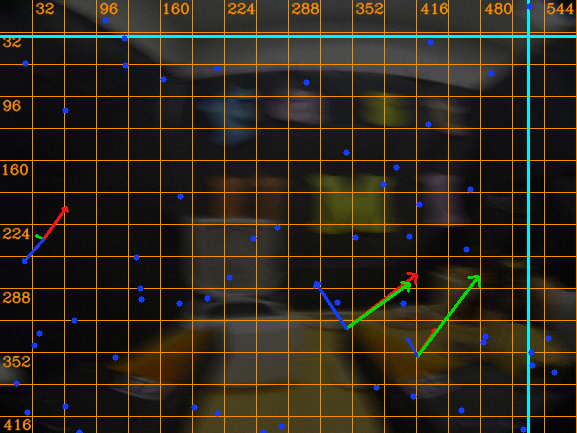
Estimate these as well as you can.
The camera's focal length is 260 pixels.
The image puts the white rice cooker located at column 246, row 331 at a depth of 0.355 m.
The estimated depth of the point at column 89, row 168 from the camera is 0.667 m.
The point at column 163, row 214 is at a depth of 1.027 m.
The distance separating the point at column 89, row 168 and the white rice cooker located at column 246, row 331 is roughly 0.824 m.
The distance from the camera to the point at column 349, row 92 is 1.087 m.
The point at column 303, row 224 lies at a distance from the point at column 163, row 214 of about 0.629 m.
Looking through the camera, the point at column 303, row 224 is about 1.050 m away.
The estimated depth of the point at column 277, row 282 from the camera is 0.808 m.
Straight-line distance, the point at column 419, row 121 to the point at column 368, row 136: 0.296 m.
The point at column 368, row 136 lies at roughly 1.050 m from the camera.
